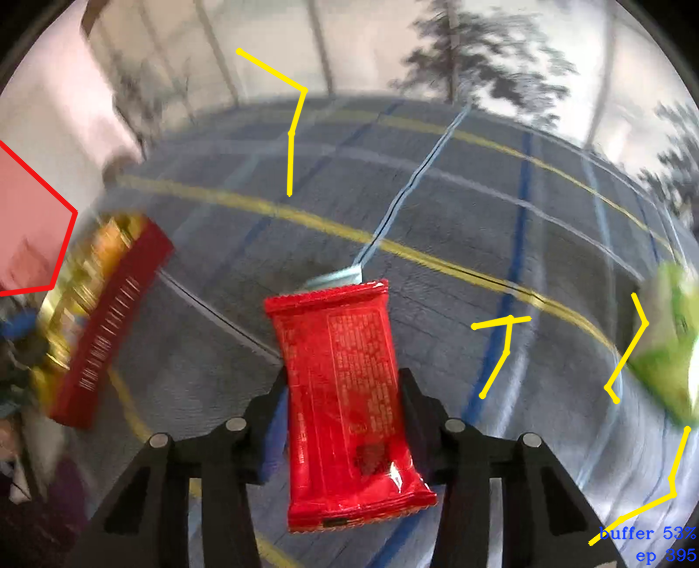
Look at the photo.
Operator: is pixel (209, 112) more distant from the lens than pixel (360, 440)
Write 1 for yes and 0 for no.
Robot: 1
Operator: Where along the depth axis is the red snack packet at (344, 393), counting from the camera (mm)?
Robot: 97 millimeters
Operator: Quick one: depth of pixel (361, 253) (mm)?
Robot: 193 millimeters
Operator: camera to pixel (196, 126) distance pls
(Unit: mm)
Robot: 471 millimeters
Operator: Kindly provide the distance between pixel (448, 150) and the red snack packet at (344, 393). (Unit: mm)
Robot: 280 millimeters
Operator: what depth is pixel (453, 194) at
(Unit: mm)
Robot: 211 millimeters
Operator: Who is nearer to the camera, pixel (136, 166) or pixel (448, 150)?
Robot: Pixel (448, 150)
